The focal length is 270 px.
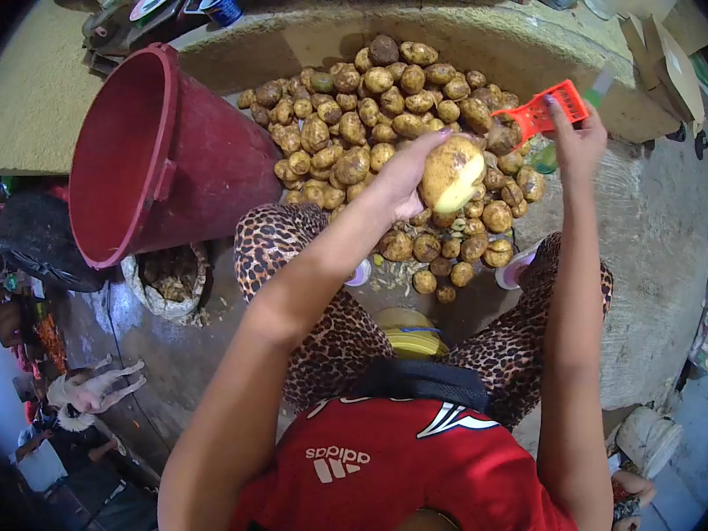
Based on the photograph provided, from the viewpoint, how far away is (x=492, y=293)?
74.8cm

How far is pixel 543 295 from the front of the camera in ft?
1.093

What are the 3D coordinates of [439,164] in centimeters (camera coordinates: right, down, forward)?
(8.9, -10.6, 26.5)

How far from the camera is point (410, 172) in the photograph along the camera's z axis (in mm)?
269

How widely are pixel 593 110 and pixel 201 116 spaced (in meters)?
0.568

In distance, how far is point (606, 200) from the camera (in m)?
0.567

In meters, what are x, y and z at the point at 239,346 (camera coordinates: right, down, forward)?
(-0.122, 0.086, 0.265)

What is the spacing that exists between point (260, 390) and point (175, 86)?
434mm

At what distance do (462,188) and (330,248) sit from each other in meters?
0.155

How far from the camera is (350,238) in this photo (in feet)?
0.956

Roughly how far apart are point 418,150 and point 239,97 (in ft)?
2.656

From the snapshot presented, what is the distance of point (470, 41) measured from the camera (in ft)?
1.370

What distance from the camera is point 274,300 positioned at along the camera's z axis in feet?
0.942

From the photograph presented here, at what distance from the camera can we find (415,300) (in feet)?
2.566

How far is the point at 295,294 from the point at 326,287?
1.49 inches

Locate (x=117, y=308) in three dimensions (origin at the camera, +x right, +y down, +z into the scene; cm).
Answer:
(-119.2, 21.5, 97.3)

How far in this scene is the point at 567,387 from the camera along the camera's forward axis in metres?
0.222

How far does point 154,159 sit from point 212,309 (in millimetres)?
712
